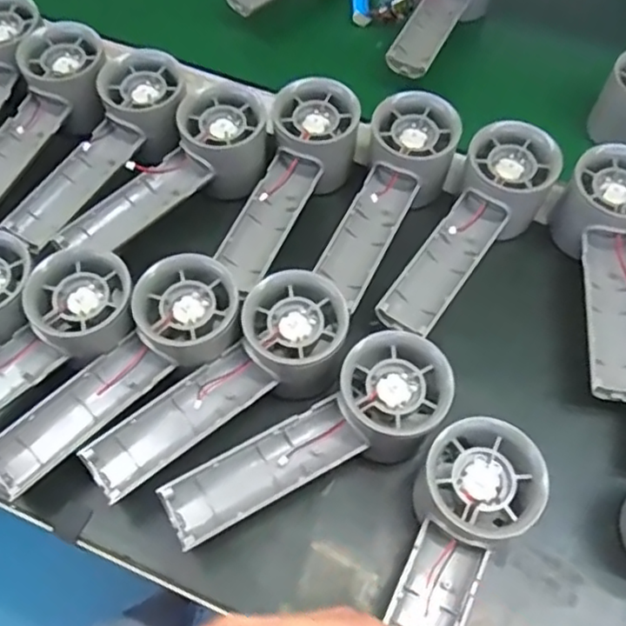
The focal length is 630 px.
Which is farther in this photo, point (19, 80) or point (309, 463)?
point (19, 80)

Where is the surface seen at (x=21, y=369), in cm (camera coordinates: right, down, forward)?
(-16.3, 3.2, 35.5)

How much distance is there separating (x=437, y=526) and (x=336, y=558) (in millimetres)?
63

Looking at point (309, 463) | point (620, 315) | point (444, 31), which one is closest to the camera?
point (309, 463)

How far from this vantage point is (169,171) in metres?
0.420

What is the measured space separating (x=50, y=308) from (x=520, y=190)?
0.287 metres

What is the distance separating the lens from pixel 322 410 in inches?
13.56

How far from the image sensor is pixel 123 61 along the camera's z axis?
42.9cm

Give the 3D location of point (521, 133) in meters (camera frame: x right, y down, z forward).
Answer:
(0.131, -0.113, 0.400)

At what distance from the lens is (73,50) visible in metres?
0.444

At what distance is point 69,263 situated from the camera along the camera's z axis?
0.359 meters

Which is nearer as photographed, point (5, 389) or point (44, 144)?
point (5, 389)

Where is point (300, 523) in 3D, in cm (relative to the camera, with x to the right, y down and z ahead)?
(-0.7, 11.6, 34.9)

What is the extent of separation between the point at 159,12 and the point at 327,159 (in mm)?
953

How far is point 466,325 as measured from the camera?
41.4 centimetres

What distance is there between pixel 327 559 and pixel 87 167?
290mm

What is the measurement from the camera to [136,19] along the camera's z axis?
3.830ft

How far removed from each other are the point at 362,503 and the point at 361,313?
4.27 inches

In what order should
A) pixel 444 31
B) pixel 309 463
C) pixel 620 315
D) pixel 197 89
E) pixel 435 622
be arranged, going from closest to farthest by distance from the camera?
pixel 435 622 → pixel 309 463 → pixel 620 315 → pixel 197 89 → pixel 444 31

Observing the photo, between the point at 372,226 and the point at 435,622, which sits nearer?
the point at 435,622

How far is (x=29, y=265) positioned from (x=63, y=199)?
74 millimetres

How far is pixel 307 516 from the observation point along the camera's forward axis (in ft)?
1.149

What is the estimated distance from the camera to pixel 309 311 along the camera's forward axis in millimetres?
353
